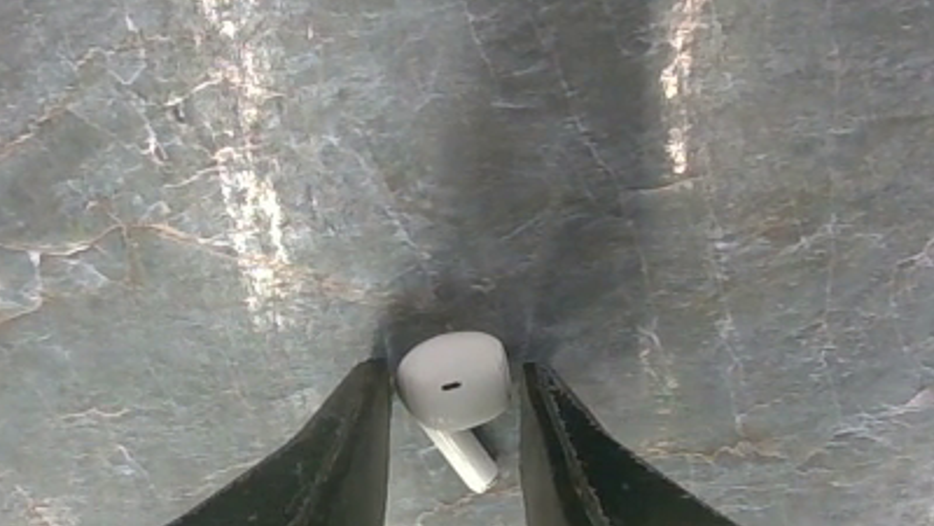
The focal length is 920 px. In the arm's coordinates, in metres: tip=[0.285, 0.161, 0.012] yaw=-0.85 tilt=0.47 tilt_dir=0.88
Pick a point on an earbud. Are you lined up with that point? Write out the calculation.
Earbud: at (454, 377)
Where the gripper would land: (455, 384)
Gap right in the picture ≈ 0.001 m
Gap up in the picture ≈ 0.004 m
Picture right, in the arm's axes = (cos(yaw), sin(yaw)) = (cos(-0.85), sin(-0.85)) = (0.660, -0.751)
Picture up, in the arm's axes = (-sin(yaw), cos(yaw)) = (0.751, 0.660)
Move = gap right * picture right + gap up * picture up = 0.001 * (0.660, -0.751) + 0.004 * (0.751, 0.660) = (0.004, 0.002) m
Target = tip + move = (0.285, 0.161) + (0.004, 0.002) = (0.289, 0.163) m
Length of the move = sqrt(0.004^2 + 0.002^2) = 0.004 m
Lined up (within 0.02 m)? 0.004 < 0.02, so yes
